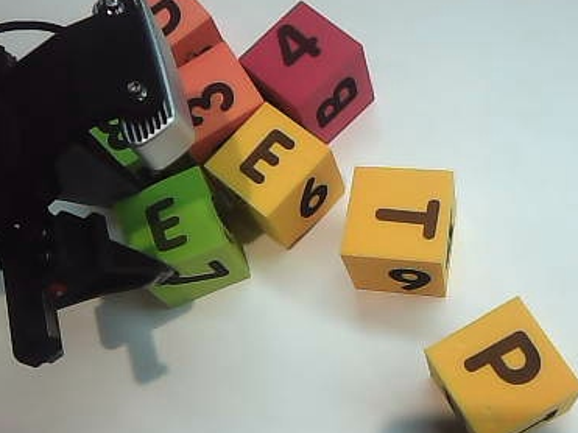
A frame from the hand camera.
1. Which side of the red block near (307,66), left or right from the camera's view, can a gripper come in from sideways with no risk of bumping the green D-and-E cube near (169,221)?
right
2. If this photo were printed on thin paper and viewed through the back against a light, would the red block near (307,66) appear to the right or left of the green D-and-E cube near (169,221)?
left
